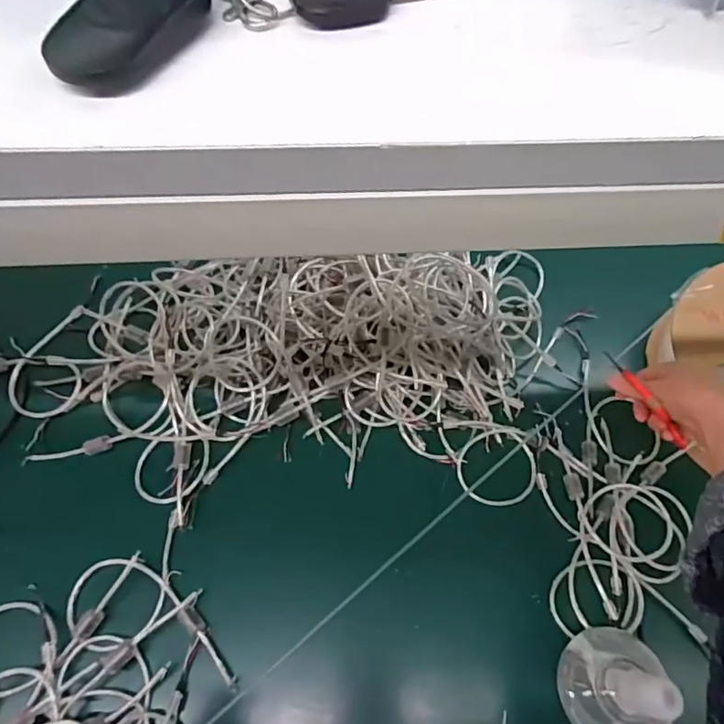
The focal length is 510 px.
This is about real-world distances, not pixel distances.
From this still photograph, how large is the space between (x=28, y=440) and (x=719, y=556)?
0.643 meters

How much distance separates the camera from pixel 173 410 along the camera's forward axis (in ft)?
1.810

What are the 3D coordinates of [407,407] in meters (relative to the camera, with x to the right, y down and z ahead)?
(0.052, 0.052, 0.565)

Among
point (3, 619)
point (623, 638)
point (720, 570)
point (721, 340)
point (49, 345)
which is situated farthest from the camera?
point (49, 345)

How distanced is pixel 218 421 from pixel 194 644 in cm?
21.5

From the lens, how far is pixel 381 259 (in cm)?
55.2

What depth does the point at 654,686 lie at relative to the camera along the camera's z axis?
344 mm

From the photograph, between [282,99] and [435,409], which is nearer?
[282,99]

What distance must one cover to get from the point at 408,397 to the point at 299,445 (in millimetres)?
130

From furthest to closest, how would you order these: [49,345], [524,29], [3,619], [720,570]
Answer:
[49,345]
[3,619]
[720,570]
[524,29]

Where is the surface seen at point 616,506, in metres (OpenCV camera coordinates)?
(0.260, 0.149, 0.507)

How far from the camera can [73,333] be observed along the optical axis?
642 millimetres

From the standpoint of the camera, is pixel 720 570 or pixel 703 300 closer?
pixel 720 570

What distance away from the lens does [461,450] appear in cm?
55.1

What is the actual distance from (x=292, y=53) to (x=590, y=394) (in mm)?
504

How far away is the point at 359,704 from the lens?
0.604 meters

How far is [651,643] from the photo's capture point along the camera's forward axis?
461mm

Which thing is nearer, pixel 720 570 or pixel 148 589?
pixel 720 570

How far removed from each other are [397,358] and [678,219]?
339 millimetres

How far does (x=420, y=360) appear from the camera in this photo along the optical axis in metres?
0.553

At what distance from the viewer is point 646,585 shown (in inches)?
18.61

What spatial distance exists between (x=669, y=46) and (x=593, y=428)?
0.444 meters

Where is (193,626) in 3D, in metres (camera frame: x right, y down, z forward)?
(-0.150, 0.240, 0.464)
